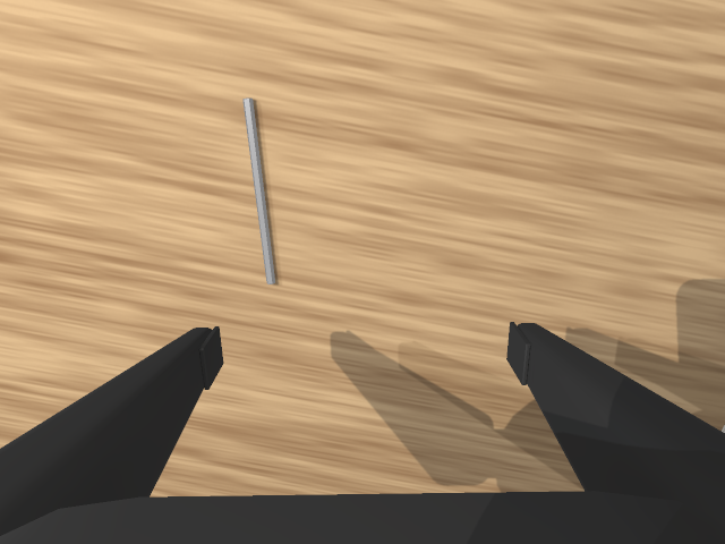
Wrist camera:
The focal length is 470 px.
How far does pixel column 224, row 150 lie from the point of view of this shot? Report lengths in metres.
0.170 metres
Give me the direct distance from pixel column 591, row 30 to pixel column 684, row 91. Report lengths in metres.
0.038 metres
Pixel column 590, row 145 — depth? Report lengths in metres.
0.165 metres
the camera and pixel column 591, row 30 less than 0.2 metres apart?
yes
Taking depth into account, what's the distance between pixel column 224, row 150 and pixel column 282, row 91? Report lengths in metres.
0.030 metres
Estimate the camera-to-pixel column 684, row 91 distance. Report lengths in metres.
0.158 metres
